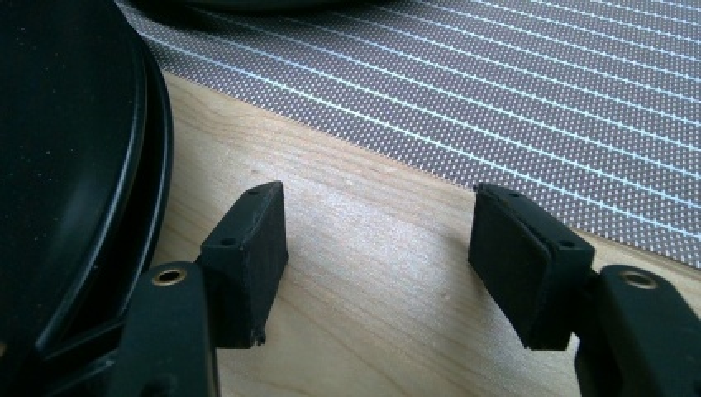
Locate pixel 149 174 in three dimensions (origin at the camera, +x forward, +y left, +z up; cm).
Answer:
(8.9, 5.0, 0.6)

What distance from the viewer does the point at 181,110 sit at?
0.135 metres

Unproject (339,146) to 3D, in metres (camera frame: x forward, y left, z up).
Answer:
(0.126, 0.003, 0.019)

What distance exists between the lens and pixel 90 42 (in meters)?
0.107

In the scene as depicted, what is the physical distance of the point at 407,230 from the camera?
11.1 cm

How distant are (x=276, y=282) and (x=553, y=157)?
0.334 ft

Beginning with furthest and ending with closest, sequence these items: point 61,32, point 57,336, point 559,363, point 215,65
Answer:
point 215,65 > point 61,32 > point 559,363 > point 57,336

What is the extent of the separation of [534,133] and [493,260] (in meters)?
0.070

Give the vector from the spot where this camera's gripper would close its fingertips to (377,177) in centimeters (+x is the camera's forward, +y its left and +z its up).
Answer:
(0.8, -0.1, 1.6)

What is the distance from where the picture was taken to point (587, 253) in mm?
61

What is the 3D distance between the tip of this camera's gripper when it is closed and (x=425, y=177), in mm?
24

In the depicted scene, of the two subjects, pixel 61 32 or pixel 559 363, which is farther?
pixel 61 32

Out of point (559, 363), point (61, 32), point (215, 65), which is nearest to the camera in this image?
point (559, 363)

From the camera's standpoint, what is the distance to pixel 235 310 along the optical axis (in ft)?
0.227

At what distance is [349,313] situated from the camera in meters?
0.099

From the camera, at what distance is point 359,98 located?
13.7 centimetres

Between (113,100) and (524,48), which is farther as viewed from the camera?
(524,48)

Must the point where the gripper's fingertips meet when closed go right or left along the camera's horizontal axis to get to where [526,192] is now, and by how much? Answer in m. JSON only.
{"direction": "right", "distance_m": 0.049}

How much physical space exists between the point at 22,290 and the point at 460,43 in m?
0.167

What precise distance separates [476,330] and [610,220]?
58mm

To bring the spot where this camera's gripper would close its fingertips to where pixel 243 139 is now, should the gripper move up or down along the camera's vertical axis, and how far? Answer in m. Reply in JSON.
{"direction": "up", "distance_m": 0.030}

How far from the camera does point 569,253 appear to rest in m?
0.062

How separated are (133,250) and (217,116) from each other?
0.228 feet

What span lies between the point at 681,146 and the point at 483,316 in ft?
0.329

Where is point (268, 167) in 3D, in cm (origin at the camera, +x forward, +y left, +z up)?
(12.2, 2.7, 1.1)

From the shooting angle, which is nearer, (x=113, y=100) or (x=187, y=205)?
(x=113, y=100)

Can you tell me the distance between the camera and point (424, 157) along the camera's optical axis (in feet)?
0.406
